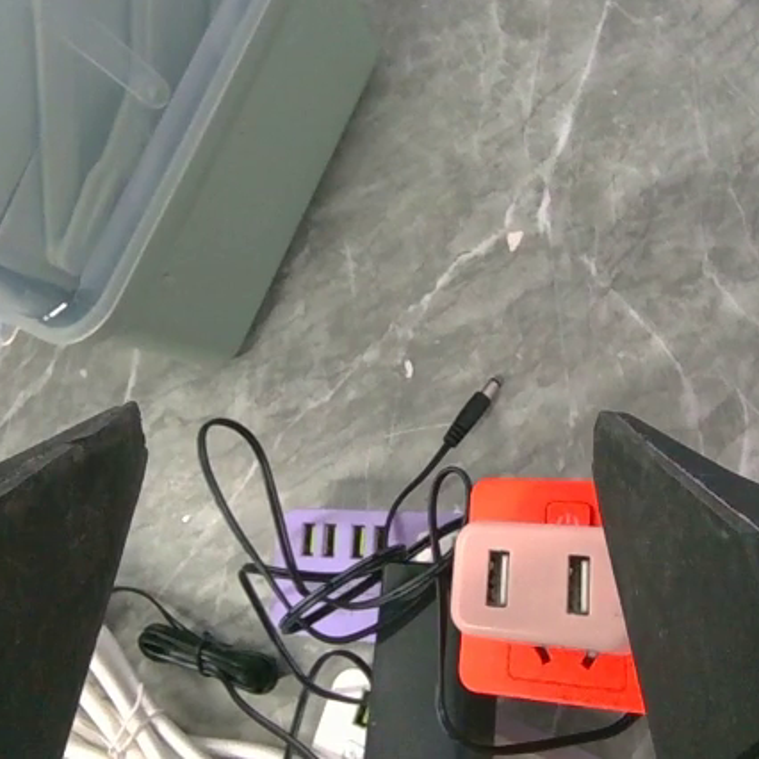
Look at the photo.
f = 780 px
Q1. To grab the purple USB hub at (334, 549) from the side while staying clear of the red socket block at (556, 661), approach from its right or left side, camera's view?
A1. left

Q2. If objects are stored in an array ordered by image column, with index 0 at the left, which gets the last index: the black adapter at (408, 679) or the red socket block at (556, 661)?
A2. the red socket block

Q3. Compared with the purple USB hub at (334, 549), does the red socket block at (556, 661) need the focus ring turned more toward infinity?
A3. no

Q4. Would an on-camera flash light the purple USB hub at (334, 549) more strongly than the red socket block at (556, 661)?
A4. no

